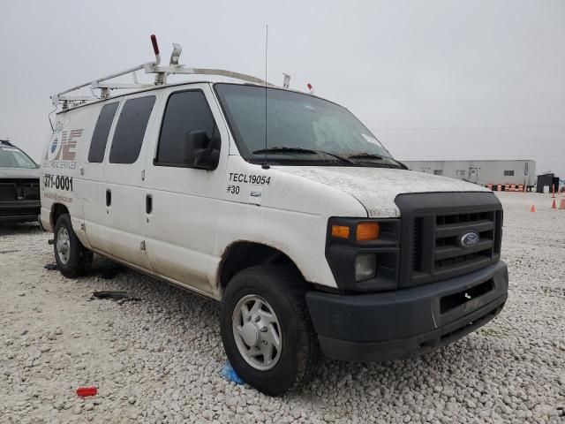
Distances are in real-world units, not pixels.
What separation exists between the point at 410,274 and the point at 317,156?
1152 mm

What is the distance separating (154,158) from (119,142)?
0.79m

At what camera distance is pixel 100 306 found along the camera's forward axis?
4309 millimetres

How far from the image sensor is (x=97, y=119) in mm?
4797

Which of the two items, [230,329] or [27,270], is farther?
[27,270]

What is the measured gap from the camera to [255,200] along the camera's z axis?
2.79m

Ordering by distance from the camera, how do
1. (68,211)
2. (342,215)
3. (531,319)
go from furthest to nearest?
(68,211) → (531,319) → (342,215)

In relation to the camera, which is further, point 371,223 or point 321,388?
point 321,388

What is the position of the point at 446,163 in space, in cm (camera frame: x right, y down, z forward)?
(1588, -467, 4072)

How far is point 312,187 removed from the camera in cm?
248

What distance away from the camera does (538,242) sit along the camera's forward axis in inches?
343

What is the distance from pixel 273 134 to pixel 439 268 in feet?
4.98

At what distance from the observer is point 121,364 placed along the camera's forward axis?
123 inches

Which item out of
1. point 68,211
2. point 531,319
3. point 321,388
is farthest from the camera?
point 68,211

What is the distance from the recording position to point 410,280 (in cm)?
239

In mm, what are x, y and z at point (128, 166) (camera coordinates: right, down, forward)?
(-1475, -435, 4020)

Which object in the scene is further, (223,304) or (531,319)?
(531,319)

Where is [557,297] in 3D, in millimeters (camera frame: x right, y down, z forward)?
(3232, 1001, 4934)

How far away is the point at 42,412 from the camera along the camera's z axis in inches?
100

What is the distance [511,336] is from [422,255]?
2.00 metres

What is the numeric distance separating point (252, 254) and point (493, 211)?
178cm

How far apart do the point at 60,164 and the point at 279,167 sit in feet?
12.4

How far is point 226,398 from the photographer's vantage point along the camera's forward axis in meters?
2.70
